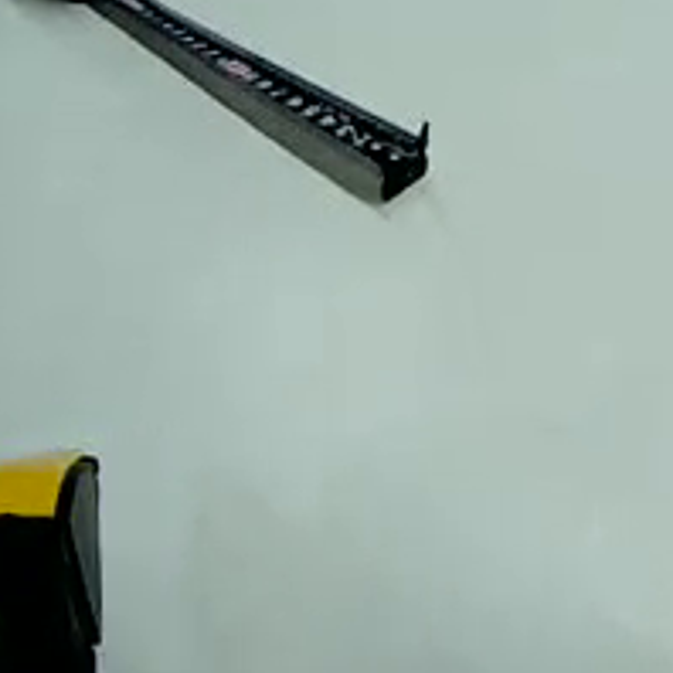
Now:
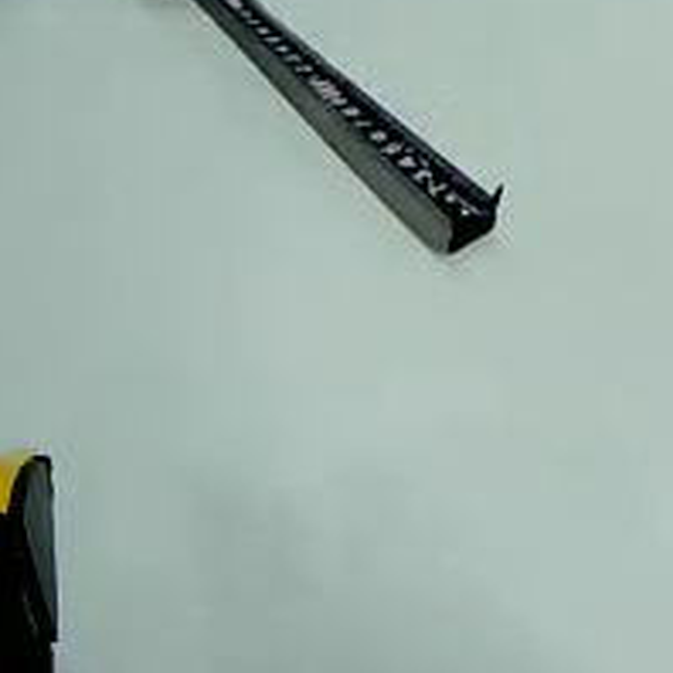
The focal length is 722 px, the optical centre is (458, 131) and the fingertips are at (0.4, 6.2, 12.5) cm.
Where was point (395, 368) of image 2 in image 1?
[344, 322]
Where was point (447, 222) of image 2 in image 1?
[377, 170]
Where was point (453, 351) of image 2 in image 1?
[402, 297]
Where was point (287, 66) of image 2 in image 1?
[194, 54]
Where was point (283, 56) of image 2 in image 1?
[189, 45]
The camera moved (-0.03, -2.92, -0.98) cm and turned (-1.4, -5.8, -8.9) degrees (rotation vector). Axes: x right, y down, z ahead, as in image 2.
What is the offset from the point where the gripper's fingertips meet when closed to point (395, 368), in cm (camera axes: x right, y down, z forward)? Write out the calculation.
Match in image 1: (344, 322)
Lens distortion: small
Corrected for the turn = (344, 322) rotated by (1.4, 5.8, 8.9) degrees = (392, 287)
Disparity in y = 287 - 368 = -81 px
Pixels from centre = 287 - 131 = 156 px
Depth = (focal length × move down - pixels from centre × move ahead) / disparity = (722 × (-2.92) - 156 × (-0.98)) / (-81) = (-2108.24 - (-152.88)) / (-81) = -1955.36 / (-81) = 24.1 cm
Right of the camera ≈ -2.2 cm
Down from the camera ≈ 8.3 cm
From the fingertips = (right, down, depth) - fingertips = (-2.2, 8.3, 24.1) - (0.4, 6.2, 12.5) = (-2.6, 2.1, 11.6) cm
Is that point where the fingertips would close? no
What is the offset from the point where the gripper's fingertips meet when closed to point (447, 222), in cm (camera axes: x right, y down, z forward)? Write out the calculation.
Match in image 1: (377, 170)
Lens distortion: small
Corrected for the turn = (377, 170) rotated by (1.4, 5.8, 8.9) degrees = (447, 145)
Disparity in y = 145 - 222 = -77 px
Pixels from centre = 145 - 131 = 14 px
Depth = (focal length × move down - pixels from centre × move ahead) / disparity = (722 × (-2.92) - 14 × (-0.98)) / (-77) = (-2108.24 - (-13.72)) / (-77) = -2094.52 / (-77) = 27.2 cm
Right of the camera = (x - centre x) × depth / focal length = (447 - 458) × 27.2 / 722 = -0.4 cm
Down from the camera = (y - centre y) × depth / focal length = (222 - 131) × 27.2 / 722 = 3.4 cm
From the fingertips = (right, down, depth) - fingertips = (-0.4, 3.4, 27.2) - (0.4, 6.2, 12.5) = (-0.8, -2.8, 14.7) cm
Is that point where the fingertips would close? no
